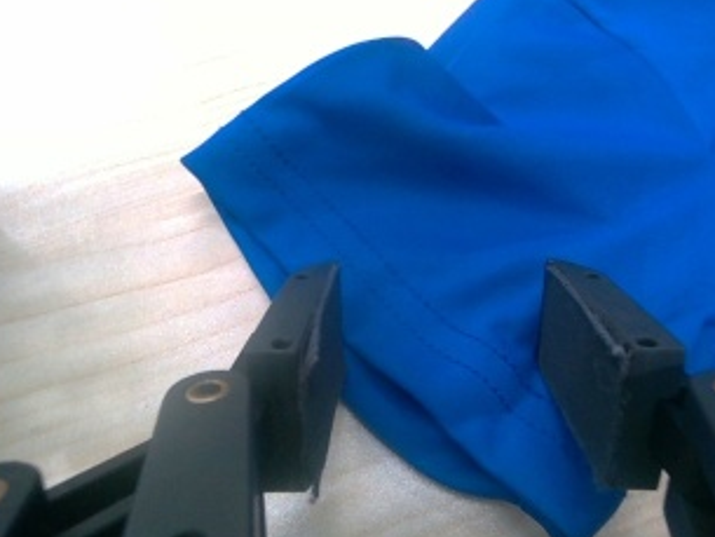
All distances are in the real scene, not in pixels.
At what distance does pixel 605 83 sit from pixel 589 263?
6.0 cm

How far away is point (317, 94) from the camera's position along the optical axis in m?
0.112

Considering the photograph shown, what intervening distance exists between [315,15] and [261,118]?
0.065m

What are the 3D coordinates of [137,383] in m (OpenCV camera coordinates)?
(-0.048, 0.025, 0.115)

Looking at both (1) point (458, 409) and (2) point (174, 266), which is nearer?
(1) point (458, 409)

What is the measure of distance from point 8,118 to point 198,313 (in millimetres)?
87

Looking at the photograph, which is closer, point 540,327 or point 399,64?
point 540,327

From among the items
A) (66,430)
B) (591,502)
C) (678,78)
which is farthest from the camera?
(678,78)

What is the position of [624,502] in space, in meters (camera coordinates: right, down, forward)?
(0.045, 0.040, 0.083)

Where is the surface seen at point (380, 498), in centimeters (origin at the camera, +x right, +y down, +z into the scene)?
(0.5, 4.5, 10.0)

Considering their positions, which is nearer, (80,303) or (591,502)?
(591,502)

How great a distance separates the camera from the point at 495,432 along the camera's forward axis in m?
0.088

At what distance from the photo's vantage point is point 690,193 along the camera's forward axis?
0.363 feet

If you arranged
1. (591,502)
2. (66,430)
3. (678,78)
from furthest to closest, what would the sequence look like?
(678,78), (66,430), (591,502)

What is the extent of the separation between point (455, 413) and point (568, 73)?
0.098 metres

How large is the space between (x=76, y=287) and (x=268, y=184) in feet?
0.176

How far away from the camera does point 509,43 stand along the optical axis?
0.140 metres

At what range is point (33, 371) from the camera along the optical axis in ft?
0.385

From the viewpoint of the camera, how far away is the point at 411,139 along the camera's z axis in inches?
4.38

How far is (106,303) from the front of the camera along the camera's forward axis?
12.4 centimetres

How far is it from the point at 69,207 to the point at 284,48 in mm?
76

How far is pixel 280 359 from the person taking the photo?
0.225 feet

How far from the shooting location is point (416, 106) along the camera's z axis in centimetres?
11.4
